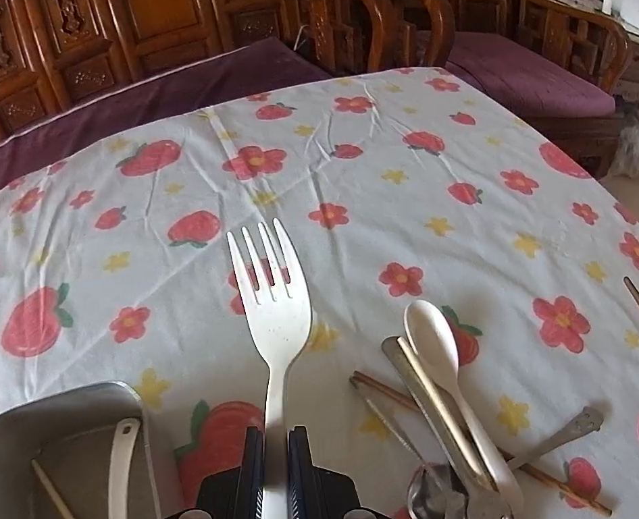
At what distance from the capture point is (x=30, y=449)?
211 mm

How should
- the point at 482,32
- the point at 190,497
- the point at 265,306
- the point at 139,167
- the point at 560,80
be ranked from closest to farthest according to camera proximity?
the point at 265,306, the point at 190,497, the point at 139,167, the point at 560,80, the point at 482,32

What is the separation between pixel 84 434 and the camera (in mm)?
231

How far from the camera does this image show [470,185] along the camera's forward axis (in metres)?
0.41

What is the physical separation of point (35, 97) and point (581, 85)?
1.49 metres

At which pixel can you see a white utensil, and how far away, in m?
[122, 484], 0.196 m

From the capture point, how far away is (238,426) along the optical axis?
0.24m

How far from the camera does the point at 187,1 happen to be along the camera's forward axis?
0.95m

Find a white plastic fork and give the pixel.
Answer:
[274,309]

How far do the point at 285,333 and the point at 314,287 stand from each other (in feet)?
0.55

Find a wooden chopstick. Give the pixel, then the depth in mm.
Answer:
[555,484], 204 mm

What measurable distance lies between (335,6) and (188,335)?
2.553 feet

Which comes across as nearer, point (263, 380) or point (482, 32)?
point (263, 380)

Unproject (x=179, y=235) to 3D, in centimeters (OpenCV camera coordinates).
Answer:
(-12.8, -2.4, 36.8)

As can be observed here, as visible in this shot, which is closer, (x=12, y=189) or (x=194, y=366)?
(x=194, y=366)

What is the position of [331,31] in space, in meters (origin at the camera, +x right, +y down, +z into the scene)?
(0.039, -0.513, 0.828)

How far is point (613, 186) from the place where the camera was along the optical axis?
1289mm

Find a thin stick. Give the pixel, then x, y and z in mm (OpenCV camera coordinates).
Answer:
(61, 508), at (-163, 152, 190)

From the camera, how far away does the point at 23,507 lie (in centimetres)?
18.3

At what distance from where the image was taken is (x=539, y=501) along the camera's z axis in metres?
0.20

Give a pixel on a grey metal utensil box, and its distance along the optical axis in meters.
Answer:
(7, 464), 0.188 meters

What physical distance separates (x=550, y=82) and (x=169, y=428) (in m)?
1.12
